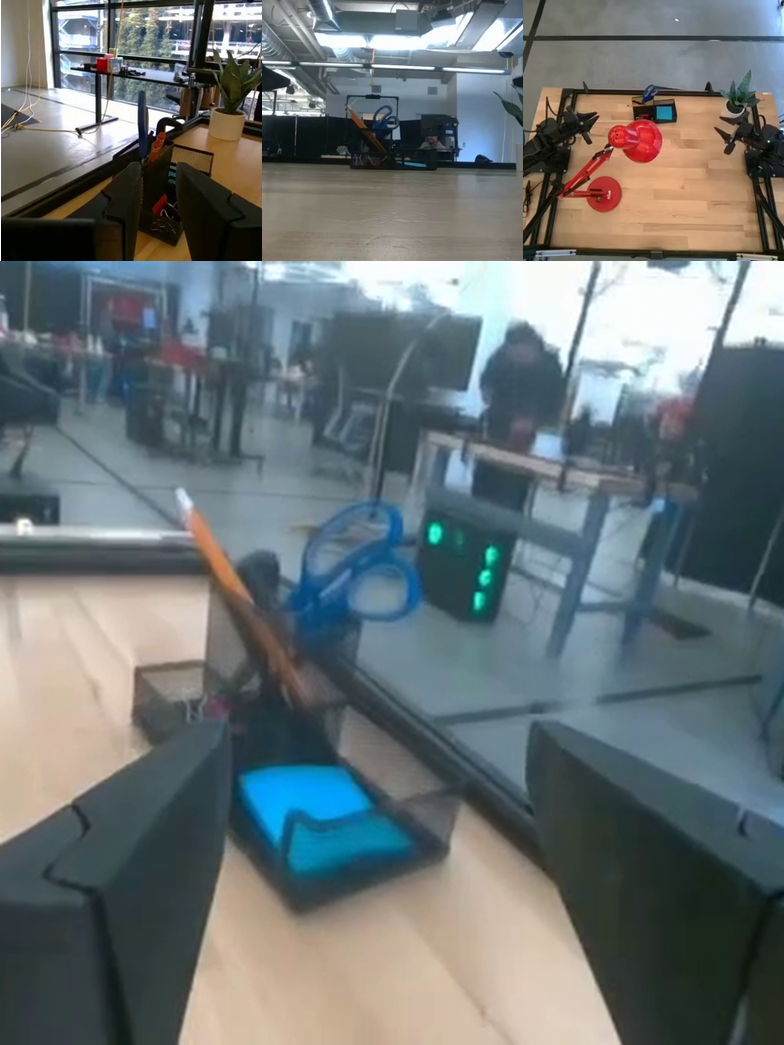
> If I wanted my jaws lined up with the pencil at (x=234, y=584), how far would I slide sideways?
62 millimetres to the left
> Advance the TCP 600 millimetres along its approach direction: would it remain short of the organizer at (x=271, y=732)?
no
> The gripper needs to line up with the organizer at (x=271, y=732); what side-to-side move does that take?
36 millimetres to the left
